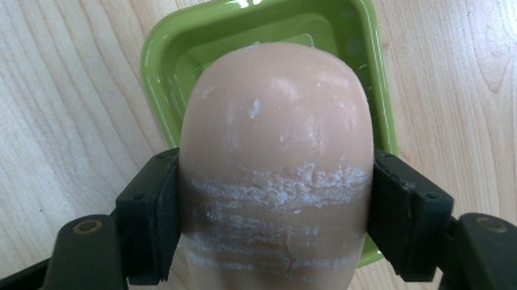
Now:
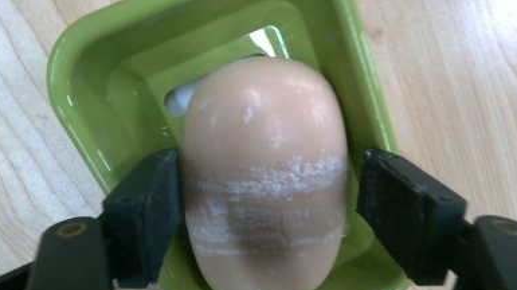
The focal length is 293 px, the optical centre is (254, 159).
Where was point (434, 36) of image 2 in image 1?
[428, 52]
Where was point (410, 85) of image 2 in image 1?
[406, 90]
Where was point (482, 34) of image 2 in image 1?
[466, 53]
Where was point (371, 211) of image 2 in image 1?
on the gripper
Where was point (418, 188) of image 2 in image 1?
on the gripper
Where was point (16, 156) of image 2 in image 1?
[82, 123]
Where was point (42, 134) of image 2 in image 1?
[106, 106]
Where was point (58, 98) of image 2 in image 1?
[151, 76]
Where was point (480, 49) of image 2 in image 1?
[463, 65]
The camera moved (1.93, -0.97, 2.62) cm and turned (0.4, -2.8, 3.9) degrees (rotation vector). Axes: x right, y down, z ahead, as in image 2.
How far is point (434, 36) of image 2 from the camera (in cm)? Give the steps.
Match in image 1: (428, 52)
Lens distortion: small
With the camera's turn undone = (428, 52) rotated by (-0.4, 2.8, -3.9) degrees = (439, 39)
Shift in x = 439 - 434 = 5 px, too small to triangulate
Depth by eye: about 12.9 cm
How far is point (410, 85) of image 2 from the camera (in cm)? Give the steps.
Match in image 1: (406, 90)
Lens distortion: small
With the camera's turn undone = (406, 90) rotated by (-0.4, 2.8, -3.9) degrees = (419, 79)
Shift in x = 419 - 410 = 9 px, too small to triangulate
Depth by eye: about 13.3 cm
